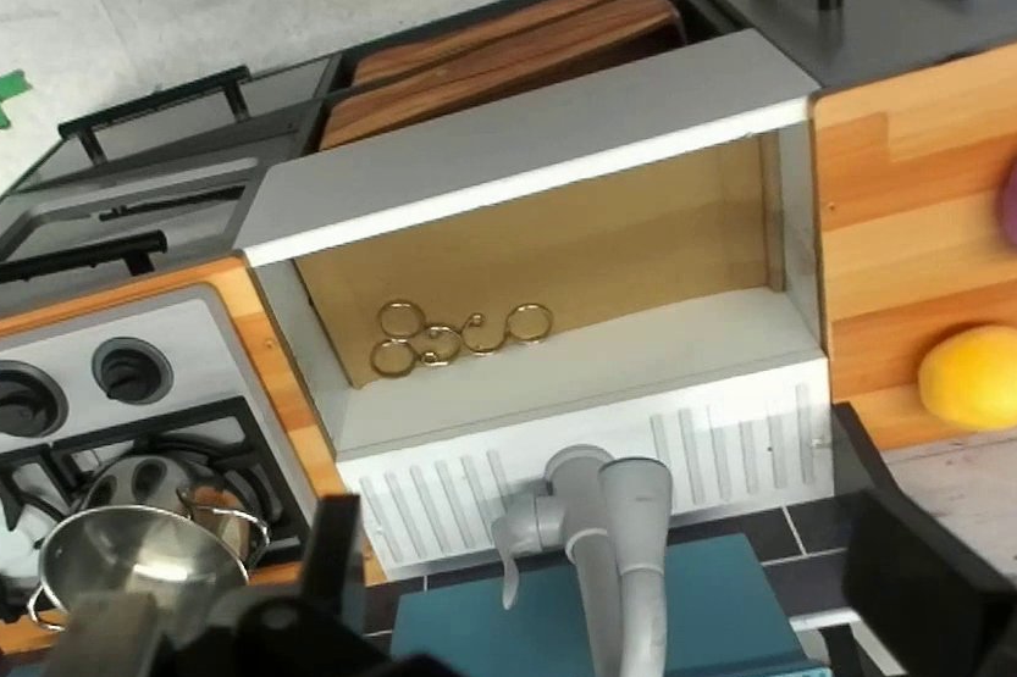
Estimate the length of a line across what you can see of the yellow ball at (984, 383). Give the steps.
Real size ~ 6.3 cm
Edges: (984, 326), (984, 429)
Size in the image = 429 - 326 = 103 px
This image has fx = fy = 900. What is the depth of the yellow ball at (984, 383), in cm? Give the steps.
Distance = focal length * real size / size in the image = 900 * 6.3 / 103 = 55.0 cm
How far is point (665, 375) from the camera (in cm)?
59.1
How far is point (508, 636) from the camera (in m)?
0.554
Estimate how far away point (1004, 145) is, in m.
0.470
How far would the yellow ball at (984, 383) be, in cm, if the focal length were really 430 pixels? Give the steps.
Distance = focal length * real size / size in the image = 430 * 6.3 / 103 = 26.3 cm
